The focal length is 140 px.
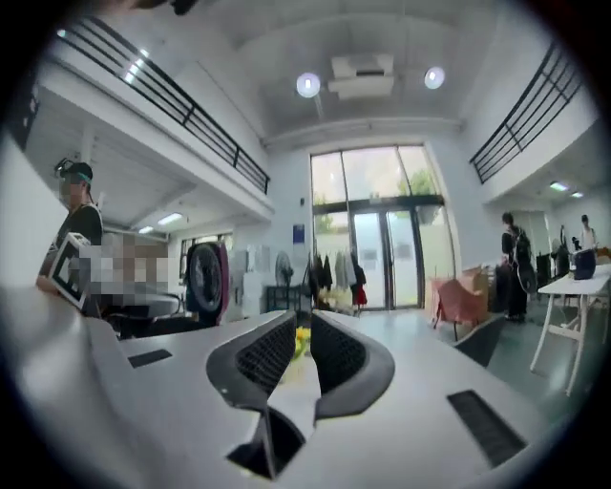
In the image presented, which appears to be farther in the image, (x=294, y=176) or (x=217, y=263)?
(x=294, y=176)

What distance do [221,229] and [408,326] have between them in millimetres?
5288

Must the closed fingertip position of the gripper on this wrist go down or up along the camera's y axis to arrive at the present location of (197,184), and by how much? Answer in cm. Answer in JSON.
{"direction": "up", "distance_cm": 93.3}

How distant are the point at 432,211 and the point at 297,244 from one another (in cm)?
354.8

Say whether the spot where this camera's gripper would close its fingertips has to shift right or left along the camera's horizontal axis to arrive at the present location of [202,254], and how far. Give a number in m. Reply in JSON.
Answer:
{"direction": "left", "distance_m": 0.360}

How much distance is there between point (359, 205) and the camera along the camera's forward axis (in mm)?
3419

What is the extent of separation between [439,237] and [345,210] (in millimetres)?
2486

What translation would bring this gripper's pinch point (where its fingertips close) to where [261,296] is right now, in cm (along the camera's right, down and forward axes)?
(-95.7, 115.4, 287.7)

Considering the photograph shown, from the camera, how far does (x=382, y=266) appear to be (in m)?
3.063

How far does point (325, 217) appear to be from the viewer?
3.617 m

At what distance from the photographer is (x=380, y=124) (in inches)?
117.78

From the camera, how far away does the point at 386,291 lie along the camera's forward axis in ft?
9.617

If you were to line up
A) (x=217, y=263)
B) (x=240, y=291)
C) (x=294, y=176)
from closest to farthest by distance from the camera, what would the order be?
(x=217, y=263) < (x=240, y=291) < (x=294, y=176)

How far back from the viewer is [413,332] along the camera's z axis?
1696 millimetres

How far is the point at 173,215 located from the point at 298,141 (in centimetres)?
381.7

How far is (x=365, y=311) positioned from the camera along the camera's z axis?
2965 mm

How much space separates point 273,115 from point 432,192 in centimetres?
514.0

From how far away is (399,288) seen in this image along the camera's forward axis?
285.6 cm

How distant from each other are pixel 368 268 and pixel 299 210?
7.167 ft

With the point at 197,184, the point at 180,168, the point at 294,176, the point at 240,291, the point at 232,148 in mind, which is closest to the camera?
the point at 180,168

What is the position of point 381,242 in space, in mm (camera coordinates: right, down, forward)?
(1796, 11, 3160)

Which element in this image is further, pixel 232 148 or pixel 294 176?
pixel 294 176

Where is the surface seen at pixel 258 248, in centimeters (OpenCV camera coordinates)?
(-112.4, 17.2, 337.1)

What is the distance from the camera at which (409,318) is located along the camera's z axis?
2241 millimetres

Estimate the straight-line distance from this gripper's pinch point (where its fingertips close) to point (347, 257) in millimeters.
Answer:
2850

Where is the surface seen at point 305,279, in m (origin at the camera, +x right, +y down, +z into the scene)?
(0.021, 0.829, 3.105)

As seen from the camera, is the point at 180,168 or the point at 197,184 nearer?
the point at 180,168
